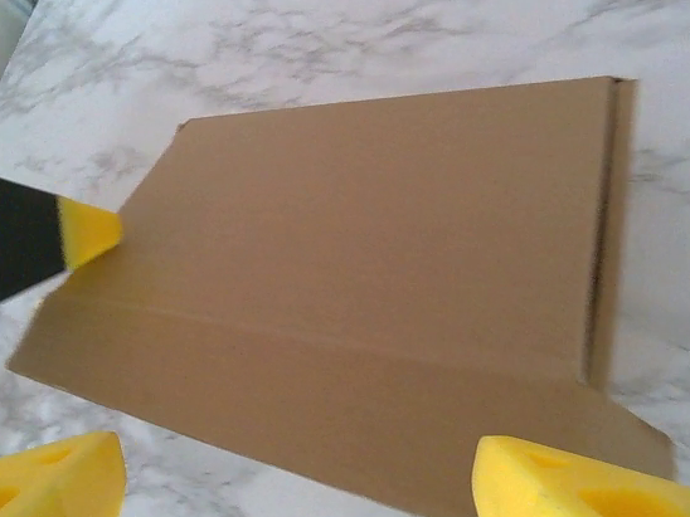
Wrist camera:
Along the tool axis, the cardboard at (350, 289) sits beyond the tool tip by ninety-seven millimetres.
